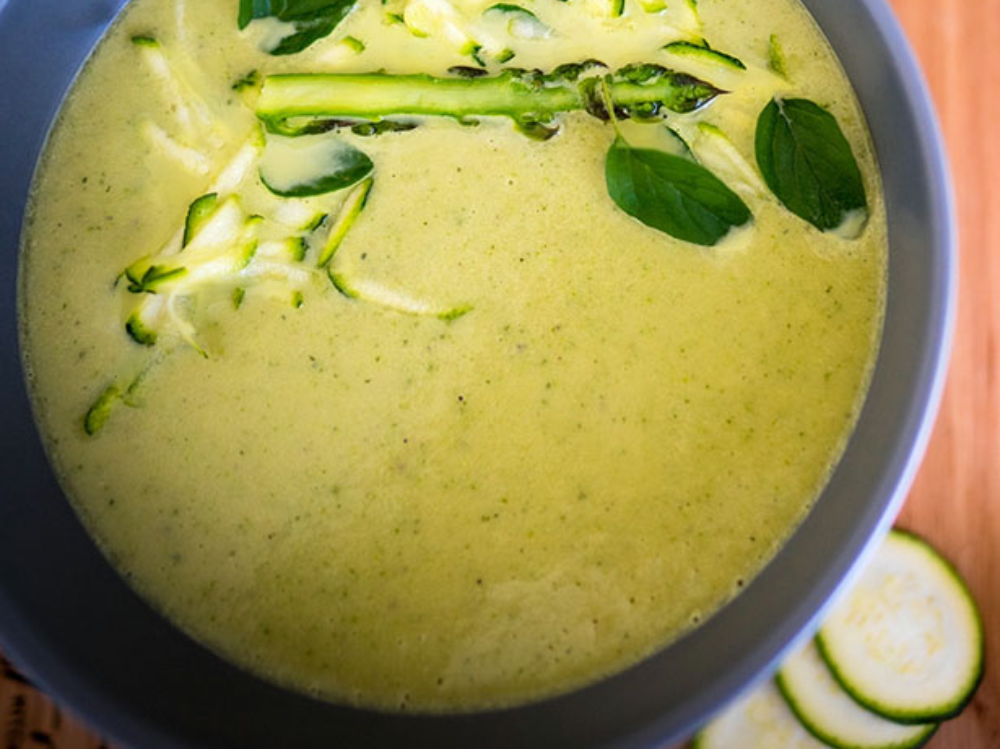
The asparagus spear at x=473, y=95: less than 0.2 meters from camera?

no

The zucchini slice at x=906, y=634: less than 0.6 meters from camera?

yes

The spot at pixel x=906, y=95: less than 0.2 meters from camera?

no

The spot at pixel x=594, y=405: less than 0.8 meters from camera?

yes

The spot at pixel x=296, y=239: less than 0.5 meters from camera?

yes

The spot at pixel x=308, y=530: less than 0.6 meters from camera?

yes

